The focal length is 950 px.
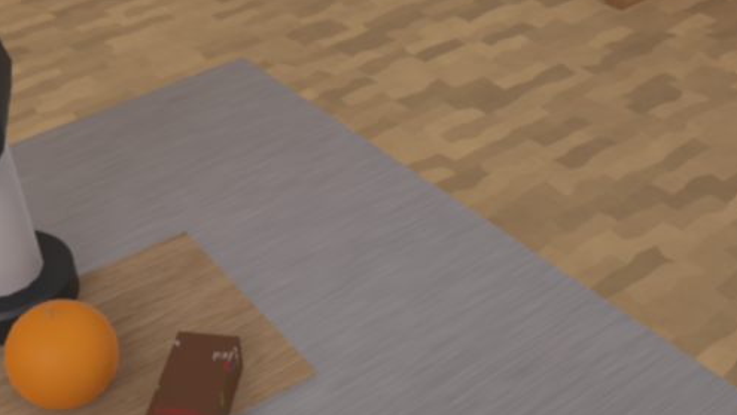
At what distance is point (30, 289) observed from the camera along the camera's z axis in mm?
761

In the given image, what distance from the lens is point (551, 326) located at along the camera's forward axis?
0.780 metres

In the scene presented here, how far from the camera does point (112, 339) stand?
2.276ft

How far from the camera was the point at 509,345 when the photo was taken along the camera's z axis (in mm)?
762

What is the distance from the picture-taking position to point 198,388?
674mm

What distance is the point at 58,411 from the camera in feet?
2.304

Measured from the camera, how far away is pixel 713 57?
251.8 centimetres
